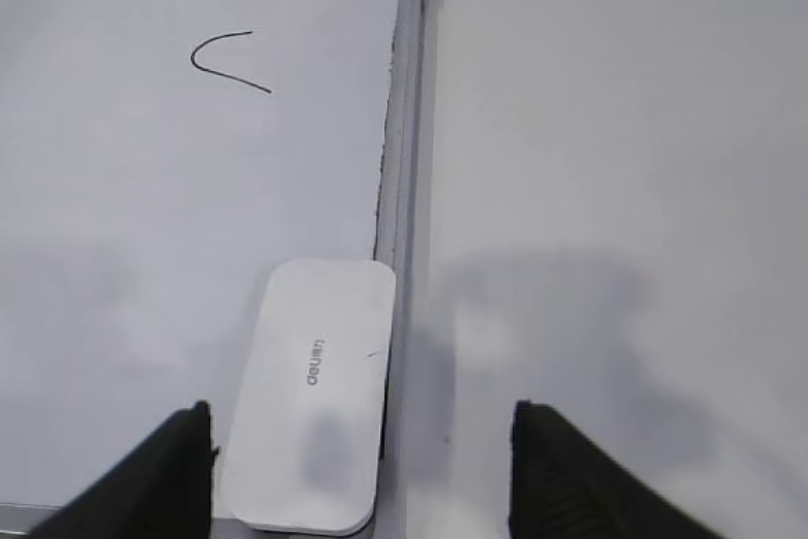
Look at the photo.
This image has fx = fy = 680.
Prompt: The eraser at [311, 414] — left of the gripper or not? Yes or no?
Response: Yes.

Prompt: Distance of the blackboard at [85, 209] from the gripper fingertips (mm)?
Response: 321 mm.

